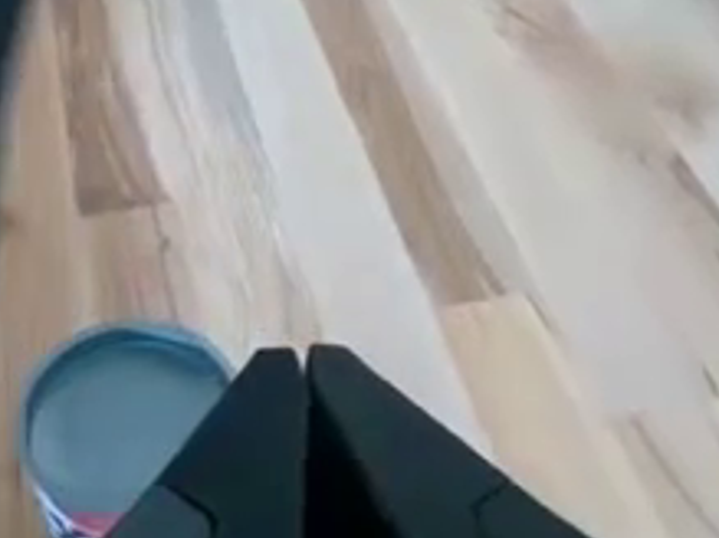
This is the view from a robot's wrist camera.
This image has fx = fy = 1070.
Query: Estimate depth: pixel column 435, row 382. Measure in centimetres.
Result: It's 40.9 centimeters away.
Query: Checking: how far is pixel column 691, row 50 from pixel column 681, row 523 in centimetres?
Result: That's roughly 26.4 centimeters.
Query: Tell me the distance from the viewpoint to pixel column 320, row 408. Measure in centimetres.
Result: Looks like 9.2 centimeters.
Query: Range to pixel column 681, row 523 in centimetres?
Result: Depth: 37.5 centimeters.
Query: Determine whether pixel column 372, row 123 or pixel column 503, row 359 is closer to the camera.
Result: Pixel column 503, row 359 is in front.
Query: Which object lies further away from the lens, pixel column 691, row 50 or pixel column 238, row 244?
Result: pixel column 691, row 50
